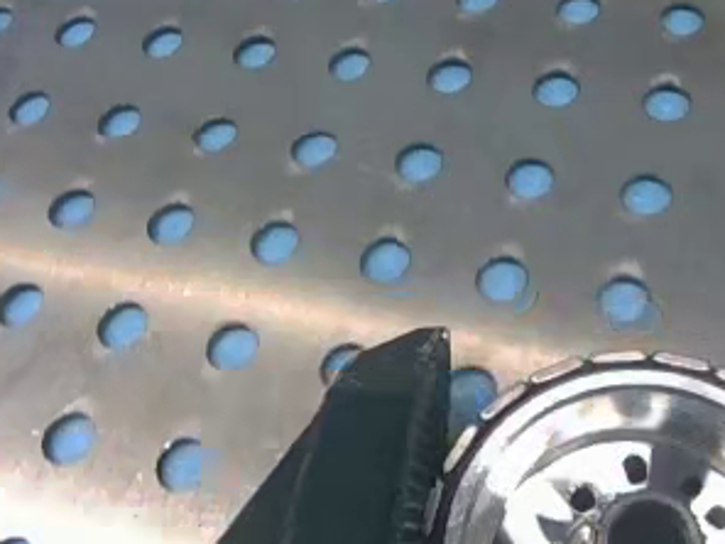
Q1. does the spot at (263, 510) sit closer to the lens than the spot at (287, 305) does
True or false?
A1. true

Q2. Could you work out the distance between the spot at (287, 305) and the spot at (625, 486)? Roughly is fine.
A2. Around 3 inches, point to point.

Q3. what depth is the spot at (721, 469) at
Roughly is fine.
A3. I'd estimate 3 inches.

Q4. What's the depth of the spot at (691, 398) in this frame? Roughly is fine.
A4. Looks like 3 inches.

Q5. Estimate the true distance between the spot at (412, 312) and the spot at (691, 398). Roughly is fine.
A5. Close to 2 inches.

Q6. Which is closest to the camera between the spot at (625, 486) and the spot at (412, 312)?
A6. The spot at (625, 486).

